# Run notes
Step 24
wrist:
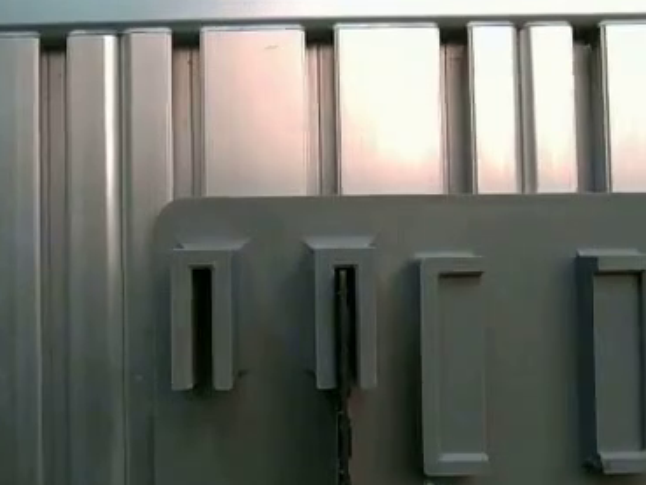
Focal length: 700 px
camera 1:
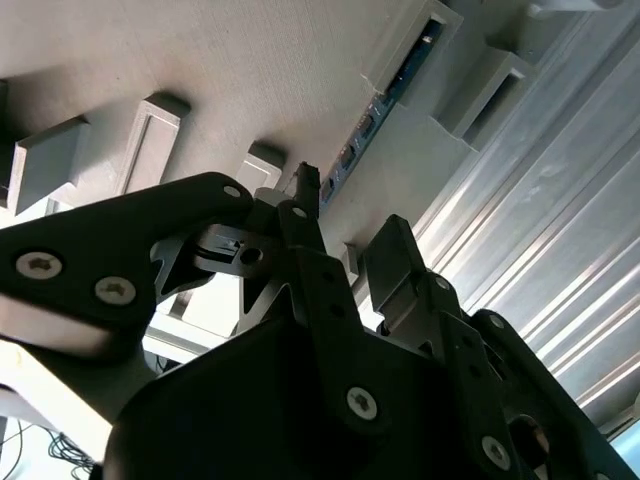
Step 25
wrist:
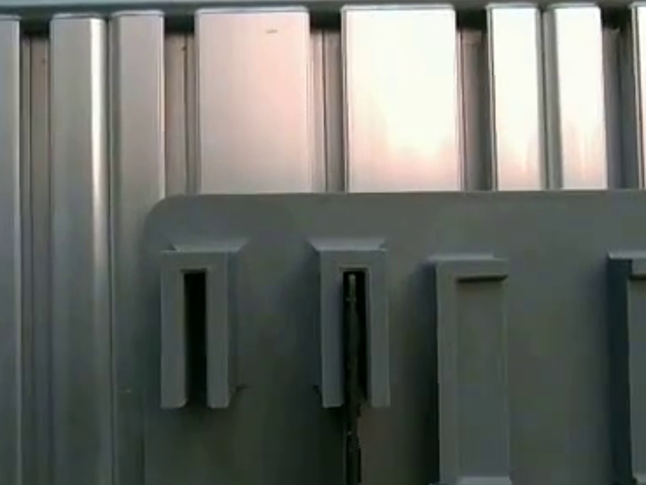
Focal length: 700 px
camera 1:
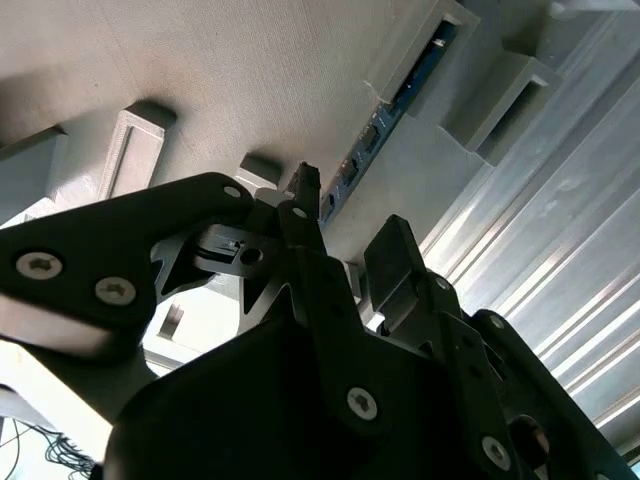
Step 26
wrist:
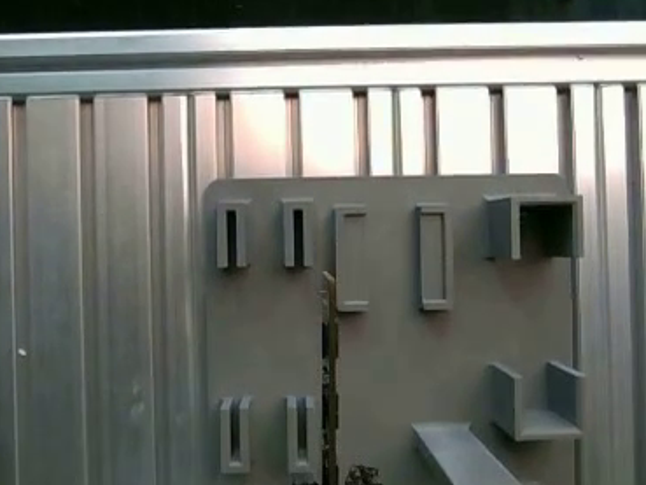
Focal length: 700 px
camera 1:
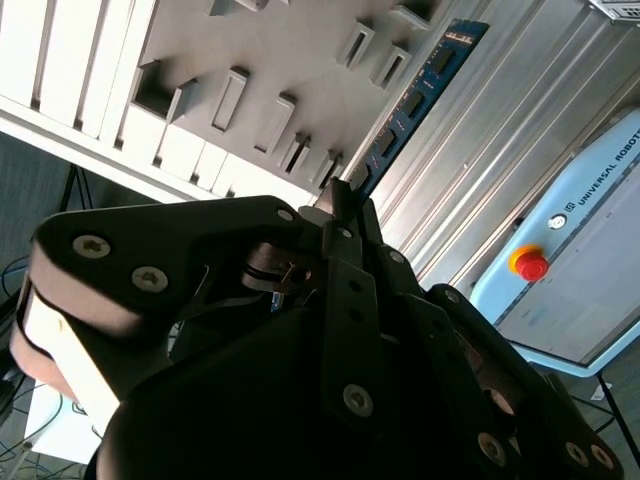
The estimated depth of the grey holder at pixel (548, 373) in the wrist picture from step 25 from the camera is 18.2 cm.
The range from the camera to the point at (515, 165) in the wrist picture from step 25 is 19.0 cm.
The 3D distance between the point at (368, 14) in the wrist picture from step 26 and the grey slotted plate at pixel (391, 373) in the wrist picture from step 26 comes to 96.0 cm.
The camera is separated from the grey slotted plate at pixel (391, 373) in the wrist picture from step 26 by 39.9 cm.
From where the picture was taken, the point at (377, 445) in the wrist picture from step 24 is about 19.8 cm away.
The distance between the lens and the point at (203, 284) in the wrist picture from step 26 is 39.6 cm.
